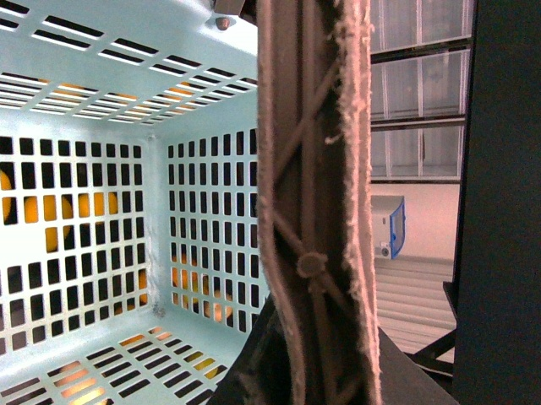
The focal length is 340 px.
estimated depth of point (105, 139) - 0.324 metres
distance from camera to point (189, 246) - 0.357 metres
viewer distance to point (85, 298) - 0.325 metres
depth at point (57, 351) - 0.305 metres
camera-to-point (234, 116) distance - 0.290 metres
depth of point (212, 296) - 0.346 metres
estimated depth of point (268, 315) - 0.085 metres
